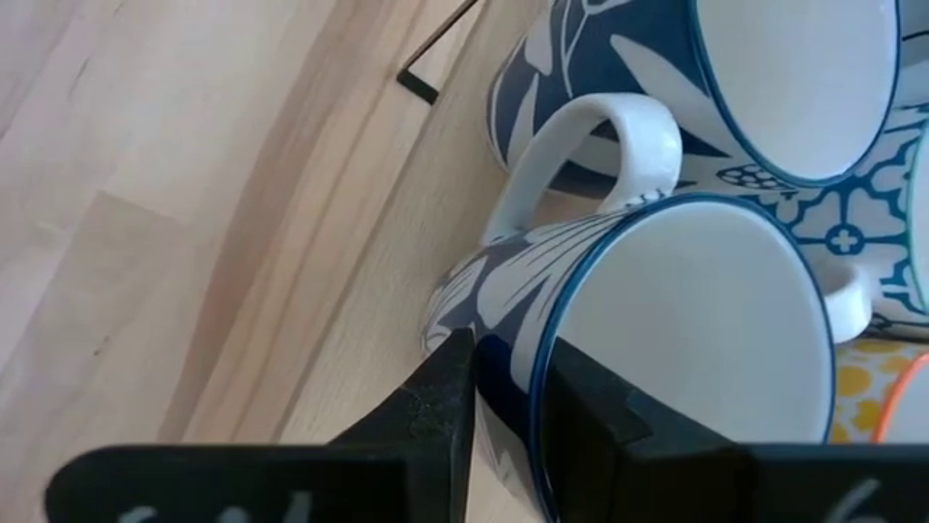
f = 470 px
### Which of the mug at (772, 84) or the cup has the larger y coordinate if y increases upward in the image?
The mug.

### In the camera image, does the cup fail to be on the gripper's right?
No.

